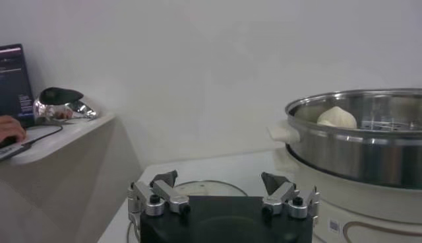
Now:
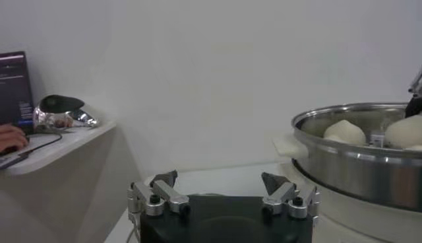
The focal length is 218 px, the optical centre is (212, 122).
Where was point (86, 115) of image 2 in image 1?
[85, 106]
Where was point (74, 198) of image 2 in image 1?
[76, 188]
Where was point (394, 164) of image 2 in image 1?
[381, 145]
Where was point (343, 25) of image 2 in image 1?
[338, 12]
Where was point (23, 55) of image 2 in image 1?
[20, 48]
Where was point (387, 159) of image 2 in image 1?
[373, 140]
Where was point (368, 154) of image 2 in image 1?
[356, 137]
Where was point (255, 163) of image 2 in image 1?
[252, 151]
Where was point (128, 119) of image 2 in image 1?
[127, 110]
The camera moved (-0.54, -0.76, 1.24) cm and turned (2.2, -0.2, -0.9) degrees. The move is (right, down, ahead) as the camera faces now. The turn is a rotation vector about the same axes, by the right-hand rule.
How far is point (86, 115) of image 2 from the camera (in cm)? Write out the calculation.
In image 1: (85, 106)
Lens distortion: small
Corrected for the turn = (85, 106) rotated by (-2.2, 0.2, 0.9) degrees = (87, 112)
Parallax in y = 112 - 115 = -3 px, too small to triangulate
Estimated depth ~ 66.8 cm
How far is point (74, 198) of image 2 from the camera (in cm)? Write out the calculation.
In image 1: (76, 188)
Lens distortion: small
Corrected for the turn = (76, 188) rotated by (-2.2, 0.2, 0.9) degrees = (74, 195)
Parallax in y = 195 - 198 = -3 px, too small to triangulate
Estimated depth ~ 81.9 cm
